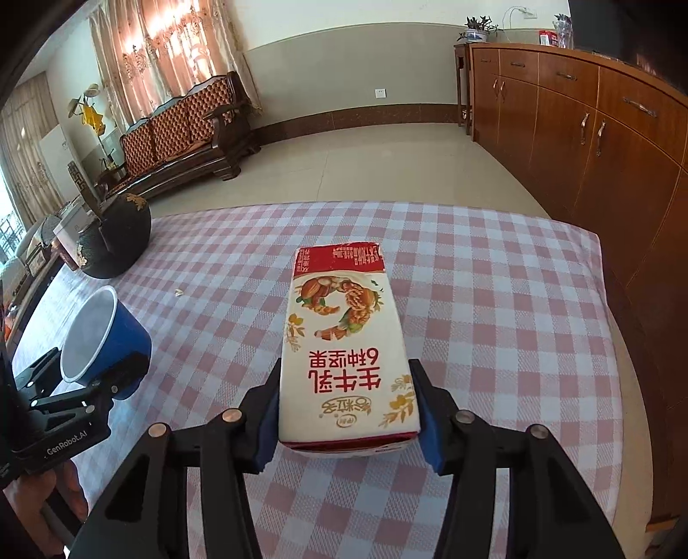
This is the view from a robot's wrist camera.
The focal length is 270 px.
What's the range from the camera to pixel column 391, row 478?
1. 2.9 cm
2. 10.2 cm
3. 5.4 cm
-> 2. 10.2 cm
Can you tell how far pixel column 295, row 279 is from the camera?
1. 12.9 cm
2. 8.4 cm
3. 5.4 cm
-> 1. 12.9 cm
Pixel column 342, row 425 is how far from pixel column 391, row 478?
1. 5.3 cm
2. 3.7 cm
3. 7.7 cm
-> 1. 5.3 cm
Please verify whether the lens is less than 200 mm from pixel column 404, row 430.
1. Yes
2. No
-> 1. Yes
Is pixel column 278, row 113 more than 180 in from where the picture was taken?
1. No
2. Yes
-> 1. No
